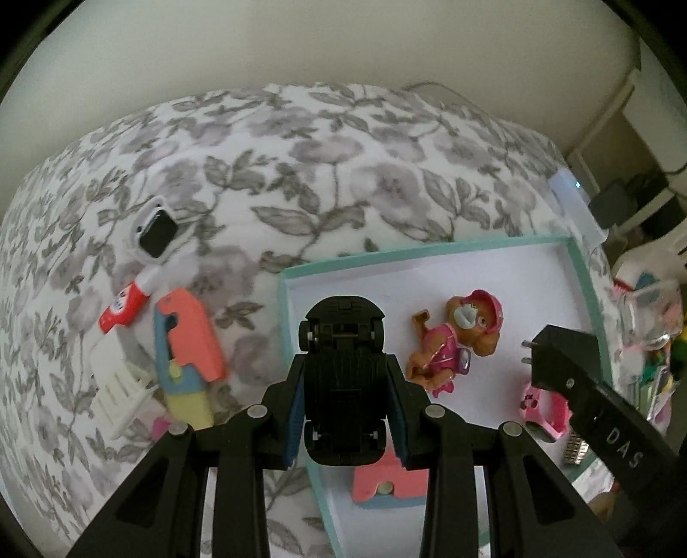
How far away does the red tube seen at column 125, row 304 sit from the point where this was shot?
Approximately 15.4 cm.
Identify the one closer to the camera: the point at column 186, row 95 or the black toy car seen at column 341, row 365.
The black toy car seen at column 341, row 365.
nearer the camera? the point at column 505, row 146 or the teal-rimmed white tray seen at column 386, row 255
The teal-rimmed white tray seen at column 386, row 255.
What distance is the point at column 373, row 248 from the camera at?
Approximately 20.0 cm.
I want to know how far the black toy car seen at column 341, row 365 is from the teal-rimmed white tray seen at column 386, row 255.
Approximately 9.2 cm.
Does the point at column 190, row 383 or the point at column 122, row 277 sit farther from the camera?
The point at column 122, row 277.
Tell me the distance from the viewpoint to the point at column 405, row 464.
Approximately 6.5 cm.
